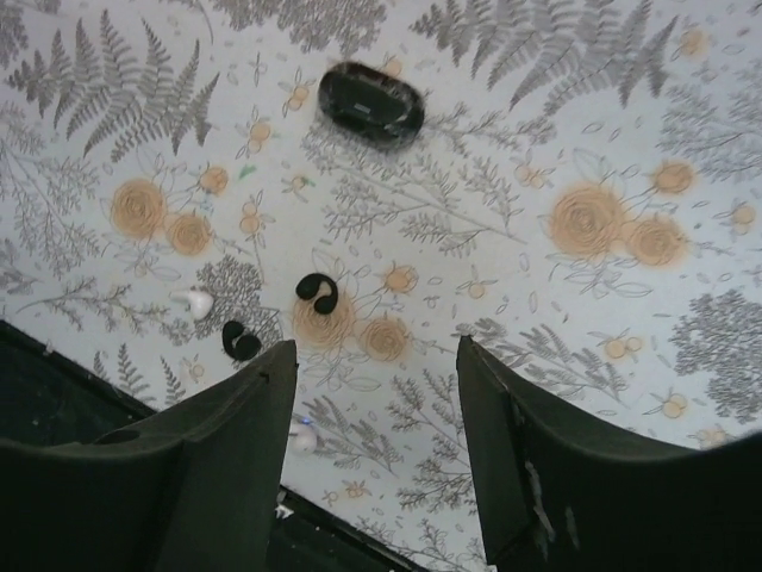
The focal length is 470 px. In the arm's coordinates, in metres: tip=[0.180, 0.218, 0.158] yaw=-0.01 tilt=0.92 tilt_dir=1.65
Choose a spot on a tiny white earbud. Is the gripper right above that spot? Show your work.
Tiny white earbud: pixel (303, 437)
Spot straight below the gripper: (409, 331)
Offset right in the picture ≈ -0.068 m
Offset up in the picture ≈ -0.069 m
Picture right, in the arm's axes = (cos(yaw), sin(yaw)) = (cos(-0.01), sin(-0.01)) = (1.000, -0.010)
Picture up, in the arm's axes = (-sin(yaw), cos(yaw)) = (0.010, 1.000)
Move = offset right × picture right + offset up × picture up = -0.068 × (1.000, -0.010) + (-0.069) × (0.010, 1.000) = (-0.069, -0.068) m
Target = tip + move = (0.180, 0.218) + (-0.069, -0.068) = (0.111, 0.150) m
Distance to move = √((-0.069)² + (-0.068)²) = 0.097 m
Lined up (within 0.02 m)? 0.097 ≥ 0.02, so no
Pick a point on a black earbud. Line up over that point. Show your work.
Black earbud: pixel (307, 286)
Spot straight below the gripper: (409, 331)
Offset right in the picture ≈ -0.062 m
Offset up in the picture ≈ 0.027 m
Picture right, in the arm's axes = (cos(yaw), sin(yaw)) = (cos(-0.01), sin(-0.01)) = (1.000, -0.010)
Picture up, in the arm's axes = (-sin(yaw), cos(yaw)) = (0.010, 1.000)
Move = offset right × picture right + offset up × picture up = -0.062 × (1.000, -0.010) + 0.027 × (0.010, 1.000) = (-0.062, 0.028) m
Target = tip + move = (0.180, 0.218) + (-0.062, 0.028) = (0.118, 0.246) m
Distance to move = √((-0.062)² + 0.028²) = 0.068 m
Lined up before the move (within 0.02 m)? 0.068 ≥ 0.02, so no
